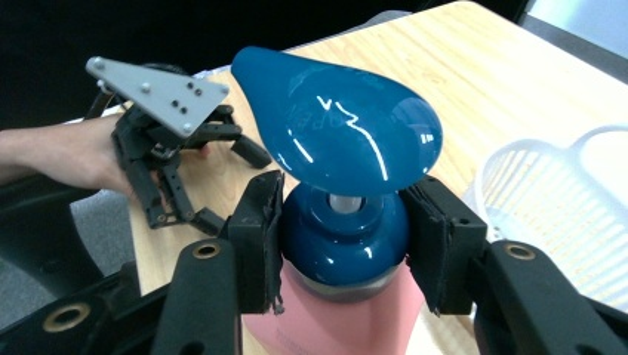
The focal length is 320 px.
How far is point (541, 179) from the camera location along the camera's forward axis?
246mm

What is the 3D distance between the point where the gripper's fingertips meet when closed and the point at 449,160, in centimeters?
26.9

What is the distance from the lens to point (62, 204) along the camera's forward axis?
0.321 m

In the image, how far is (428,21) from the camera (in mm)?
523

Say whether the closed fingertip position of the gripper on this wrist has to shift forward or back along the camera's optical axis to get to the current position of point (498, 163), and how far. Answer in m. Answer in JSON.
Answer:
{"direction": "forward", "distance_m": 0.122}

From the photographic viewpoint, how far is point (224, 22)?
113.1 cm

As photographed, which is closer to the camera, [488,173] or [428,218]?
[428,218]

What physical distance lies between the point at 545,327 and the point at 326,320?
0.059 m

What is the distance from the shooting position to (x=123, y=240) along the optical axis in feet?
3.404

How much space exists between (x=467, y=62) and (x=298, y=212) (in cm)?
45.5

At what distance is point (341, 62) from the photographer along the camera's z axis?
46.2 centimetres

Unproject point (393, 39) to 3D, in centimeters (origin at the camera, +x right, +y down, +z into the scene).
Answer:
(12.3, -21.3, 49.5)

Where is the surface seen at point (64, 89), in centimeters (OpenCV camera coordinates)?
(-80.6, -28.4, 103.3)

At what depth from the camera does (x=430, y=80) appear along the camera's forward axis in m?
0.429

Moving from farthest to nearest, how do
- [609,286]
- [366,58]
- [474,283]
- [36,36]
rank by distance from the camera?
[36,36], [366,58], [609,286], [474,283]

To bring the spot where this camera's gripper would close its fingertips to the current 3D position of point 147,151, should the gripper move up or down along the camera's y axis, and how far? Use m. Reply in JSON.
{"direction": "up", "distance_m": 0.027}

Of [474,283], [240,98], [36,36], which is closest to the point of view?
[474,283]

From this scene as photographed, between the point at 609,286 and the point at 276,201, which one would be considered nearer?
the point at 276,201

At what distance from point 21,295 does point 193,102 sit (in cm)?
113.5

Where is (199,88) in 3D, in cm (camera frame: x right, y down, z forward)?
(-8.5, -6.6, 23.8)

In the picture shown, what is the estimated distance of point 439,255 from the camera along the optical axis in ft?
0.251

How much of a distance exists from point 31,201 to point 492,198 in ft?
1.382

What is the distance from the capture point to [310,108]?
6.5 cm

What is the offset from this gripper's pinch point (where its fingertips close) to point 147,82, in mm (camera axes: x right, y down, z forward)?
(-119, -70, 100)

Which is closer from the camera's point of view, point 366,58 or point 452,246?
point 452,246

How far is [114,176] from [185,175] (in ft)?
0.272

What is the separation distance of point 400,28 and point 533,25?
5.222ft
